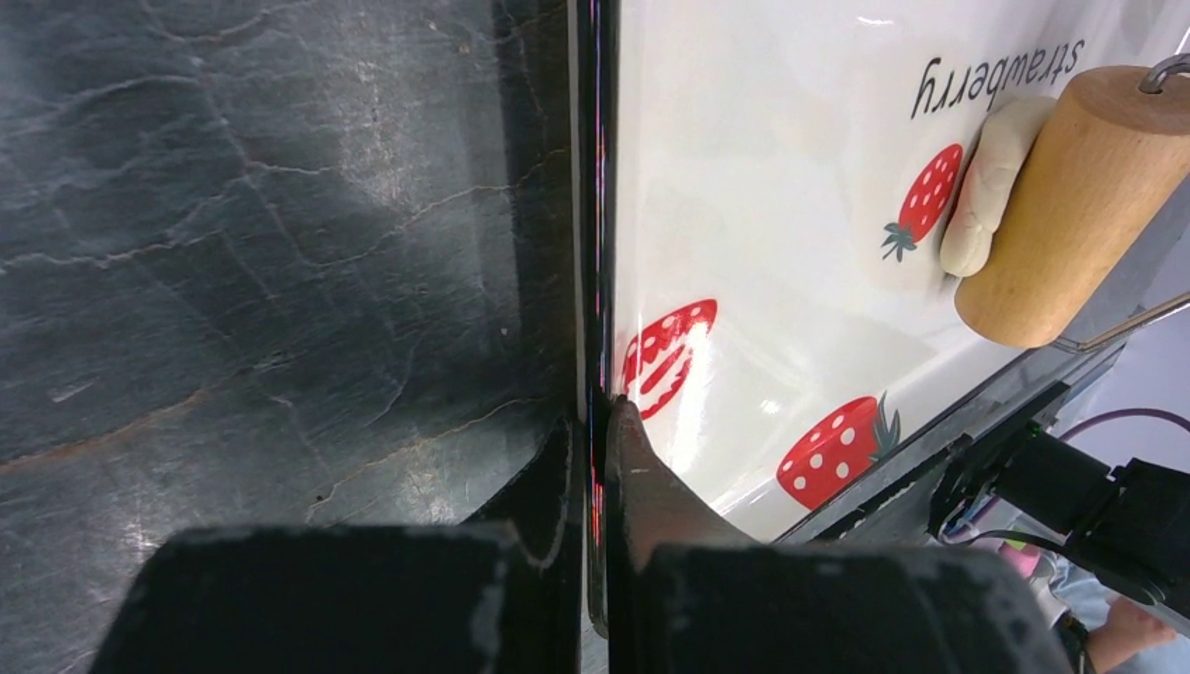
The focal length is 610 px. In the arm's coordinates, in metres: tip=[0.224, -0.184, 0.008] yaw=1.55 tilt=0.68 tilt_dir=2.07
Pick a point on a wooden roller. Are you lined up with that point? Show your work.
Wooden roller: at (1105, 169)
Going straight down, the gripper lands at: (586, 405)
Offset right in the picture ≈ 0.158 m
Offset up in the picture ≈ 0.042 m
Picture right, in the arm's axes = (cos(yaw), sin(yaw)) = (cos(1.55), sin(1.55)) = (0.021, 1.000)
Picture up, in the arm's axes = (-sin(yaw), cos(yaw)) = (-1.000, 0.021)
Move = offset right × picture right + offset up × picture up = 0.158 × (0.021, 1.000) + 0.042 × (-1.000, 0.021) = (-0.039, 0.159) m
Goal = tip + move = (0.224, -0.184) + (-0.039, 0.159) = (0.185, -0.025) m
Length of the move = √((-0.039)² + 0.159²) = 0.164 m
Lined up (within 0.02 m)? 0.164 ≥ 0.02, so no
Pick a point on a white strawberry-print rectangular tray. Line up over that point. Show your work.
White strawberry-print rectangular tray: at (803, 106)
Going straight down, the gripper lands at: (586, 405)
Offset right in the picture ≈ 0.061 m
Offset up in the picture ≈ 0.065 m
Picture right, in the arm's axes = (cos(yaw), sin(yaw)) = (cos(1.55), sin(1.55)) = (0.021, 1.000)
Picture up, in the arm's axes = (-sin(yaw), cos(yaw)) = (-1.000, 0.021)
Move = offset right × picture right + offset up × picture up = 0.061 × (0.021, 1.000) + 0.065 × (-1.000, 0.021) = (-0.064, 0.062) m
Goal = tip + move = (0.224, -0.184) + (-0.064, 0.062) = (0.160, -0.122) m
Length of the move = √((-0.064)² + 0.062²) = 0.089 m
Lined up already (within 0.02 m)? 0.089 ≥ 0.02, so no
